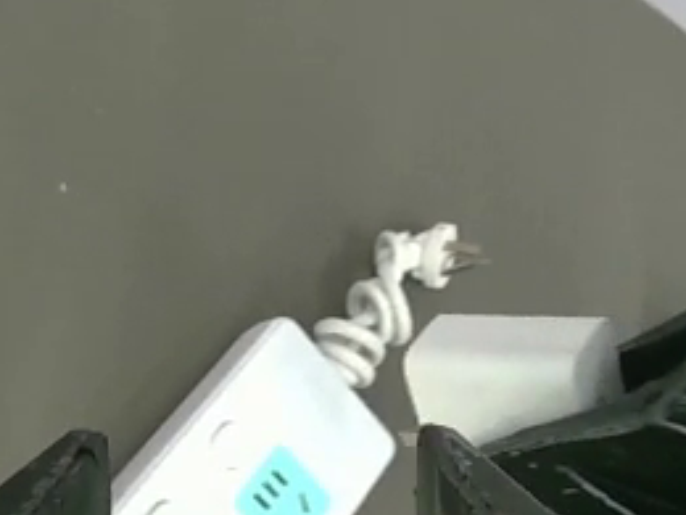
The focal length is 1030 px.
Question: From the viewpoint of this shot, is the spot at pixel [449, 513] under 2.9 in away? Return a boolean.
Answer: false

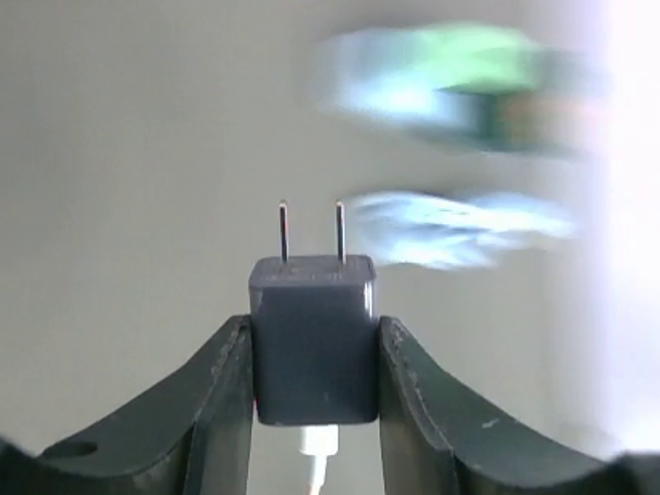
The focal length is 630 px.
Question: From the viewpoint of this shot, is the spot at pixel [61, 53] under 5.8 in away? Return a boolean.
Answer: false

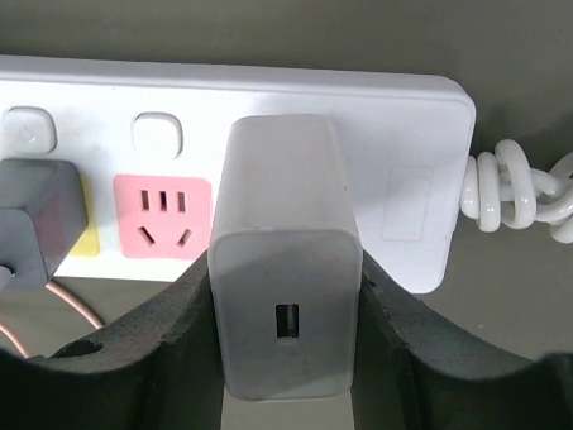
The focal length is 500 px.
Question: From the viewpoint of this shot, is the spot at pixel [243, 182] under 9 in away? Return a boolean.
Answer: true

